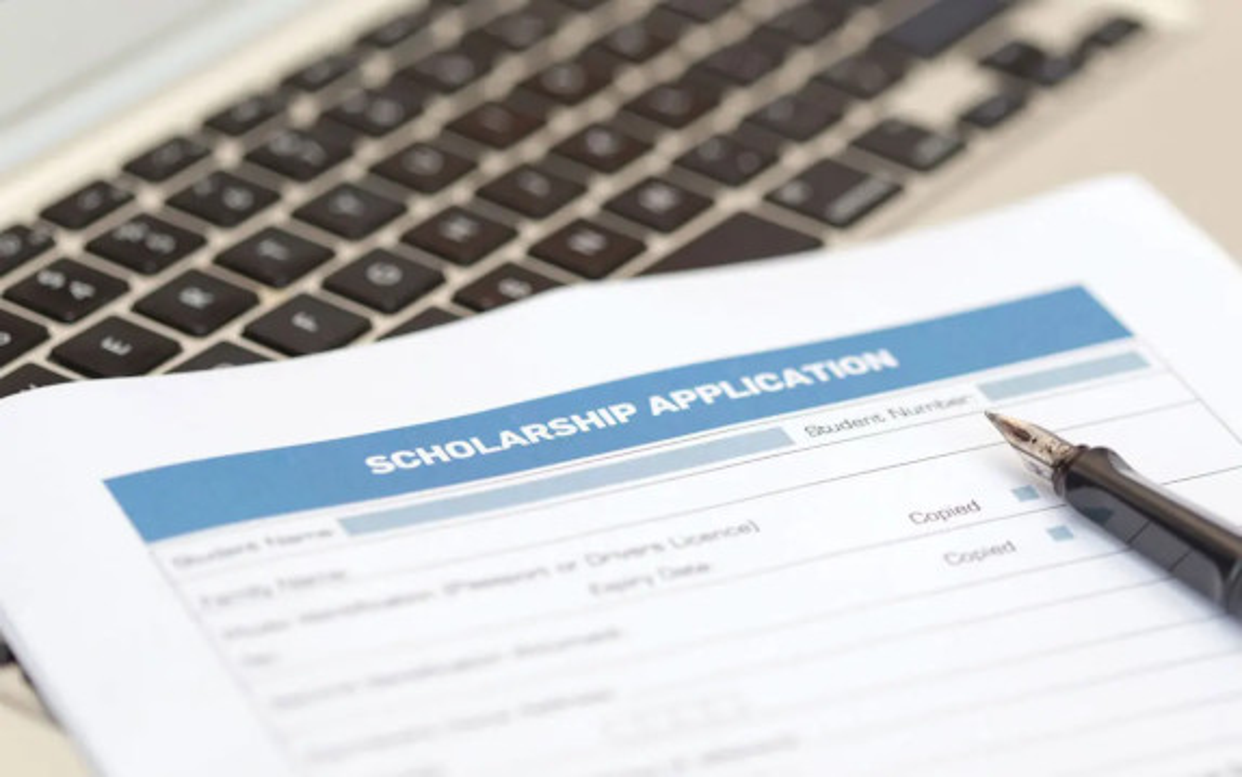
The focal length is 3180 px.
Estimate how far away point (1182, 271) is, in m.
0.587
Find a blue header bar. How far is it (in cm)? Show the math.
Pixel: (600, 418)
Opposite edges: (124, 505), (1119, 323)
Span in pixels = sqrt((1119 - 124)**2 + (505 - 323)**2) = 1012 px
Actual span ~ 17.2 cm
Distance from the camera = focal length * actual span / span in pixels = 3180 * 17.2 / 1012 = 54.0 cm
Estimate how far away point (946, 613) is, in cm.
50.0
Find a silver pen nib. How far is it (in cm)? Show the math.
Pixel: (1035, 444)
Opposite edges: (985, 412), (1063, 464)
Span in pixels = sqrt((1063 - 985)**2 + (464 - 412)**2) = 94 px
Actual span ~ 1.6 cm
Distance from the camera = focal length * actual span / span in pixels = 3180 * 1.6 / 94 = 54.1 cm
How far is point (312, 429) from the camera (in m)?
0.535
